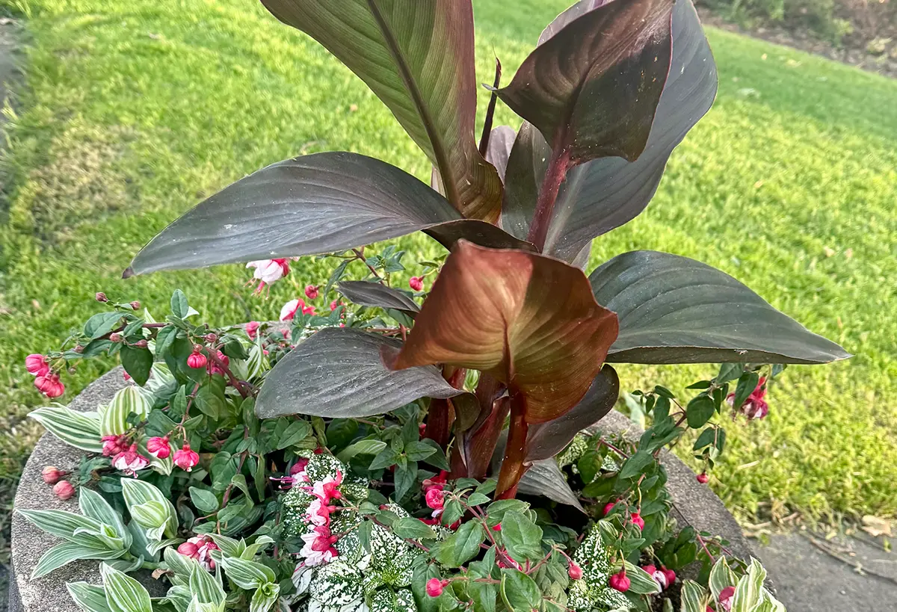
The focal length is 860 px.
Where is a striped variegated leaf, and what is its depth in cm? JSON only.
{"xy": [70, 555], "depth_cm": 64.1}
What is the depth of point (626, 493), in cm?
74.9
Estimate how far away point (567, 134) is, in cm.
54.5
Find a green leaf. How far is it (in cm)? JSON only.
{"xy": [686, 311], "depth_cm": 59.8}
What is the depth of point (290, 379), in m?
0.607
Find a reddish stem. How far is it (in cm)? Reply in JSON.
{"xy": [514, 447], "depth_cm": 63.5}
